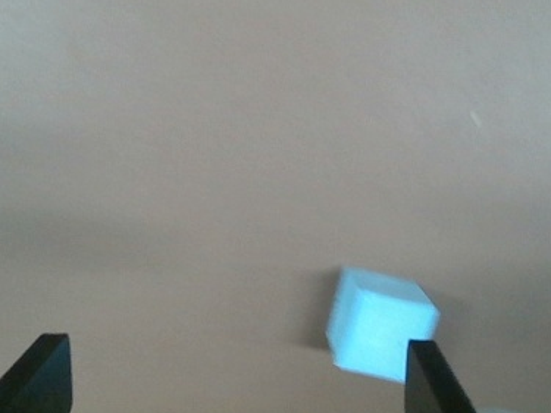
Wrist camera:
- What's the camera depth reading for the spot at pixel (x=206, y=368) in m?
- approximately 0.463 m
- The spot at pixel (x=500, y=162) to the spot at pixel (x=96, y=404), how far in m?
- approximately 0.372 m
- does the spot at pixel (x=516, y=328) exceed 1 m in distance from the camera
Return a boolean.
- false
- Give me the depth of the spot at pixel (x=301, y=160). [m]
- approximately 0.429 m
- What distance is the spot at pixel (x=288, y=121) from the camera at in m?
- approximately 0.422 m
